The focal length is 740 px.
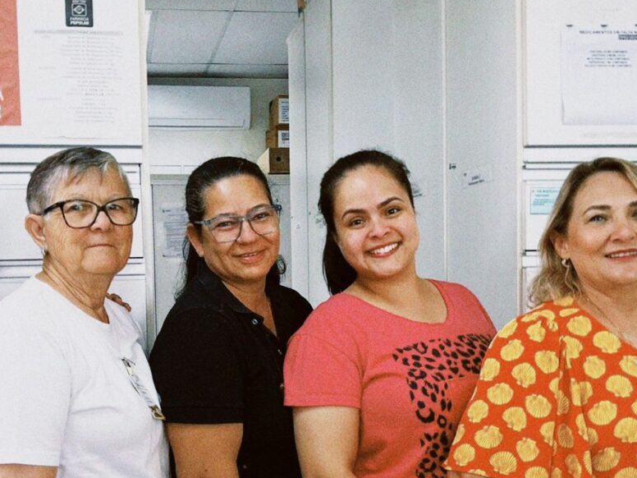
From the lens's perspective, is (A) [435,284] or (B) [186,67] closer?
(A) [435,284]

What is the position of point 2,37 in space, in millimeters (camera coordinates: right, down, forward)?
(-627, -399, 1459)

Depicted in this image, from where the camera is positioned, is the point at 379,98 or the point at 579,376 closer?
the point at 579,376

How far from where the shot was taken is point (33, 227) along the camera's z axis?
1.21m

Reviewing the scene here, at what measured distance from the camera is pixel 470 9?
1914 millimetres

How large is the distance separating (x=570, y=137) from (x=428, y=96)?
566 millimetres

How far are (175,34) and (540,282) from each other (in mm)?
4658

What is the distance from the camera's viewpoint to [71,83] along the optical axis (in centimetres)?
149

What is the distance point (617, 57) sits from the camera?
1731mm

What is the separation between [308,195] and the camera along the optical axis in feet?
12.6

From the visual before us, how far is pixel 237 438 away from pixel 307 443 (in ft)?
0.39

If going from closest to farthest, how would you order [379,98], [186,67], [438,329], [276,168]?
1. [438,329]
2. [379,98]
3. [276,168]
4. [186,67]

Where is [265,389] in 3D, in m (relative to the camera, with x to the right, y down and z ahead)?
(-0.09, 0.26, 1.26)

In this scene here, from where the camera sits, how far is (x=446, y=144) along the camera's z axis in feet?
6.72

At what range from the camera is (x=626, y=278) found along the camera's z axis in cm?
133

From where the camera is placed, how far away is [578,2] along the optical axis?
1721 mm

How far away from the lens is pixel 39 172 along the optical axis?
1.23m

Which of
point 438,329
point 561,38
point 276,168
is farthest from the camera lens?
point 276,168

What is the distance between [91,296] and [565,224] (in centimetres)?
86

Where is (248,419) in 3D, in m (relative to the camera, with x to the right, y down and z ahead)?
(-0.12, 0.31, 1.25)

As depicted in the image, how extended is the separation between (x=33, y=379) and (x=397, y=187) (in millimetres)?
722

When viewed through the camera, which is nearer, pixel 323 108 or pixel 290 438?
pixel 290 438

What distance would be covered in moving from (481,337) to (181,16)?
4.32 m
